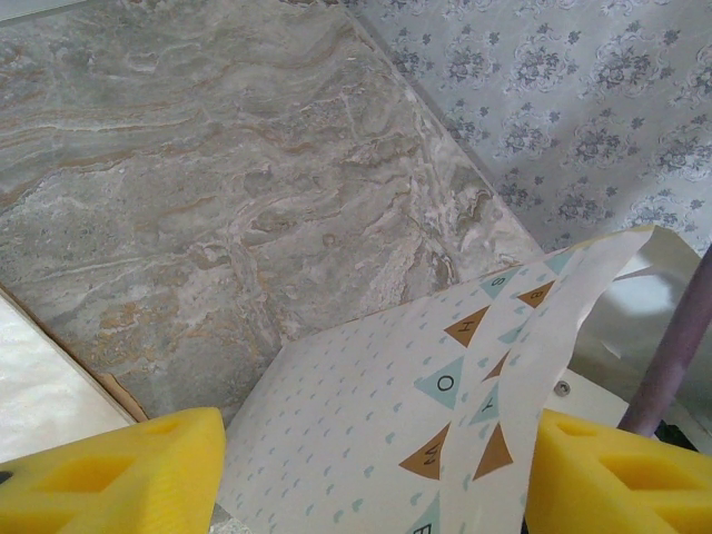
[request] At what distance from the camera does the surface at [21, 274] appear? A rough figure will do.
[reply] 26 cm
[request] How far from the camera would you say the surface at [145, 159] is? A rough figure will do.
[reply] 33 cm
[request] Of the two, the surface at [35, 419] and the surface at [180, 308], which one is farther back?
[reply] the surface at [180, 308]
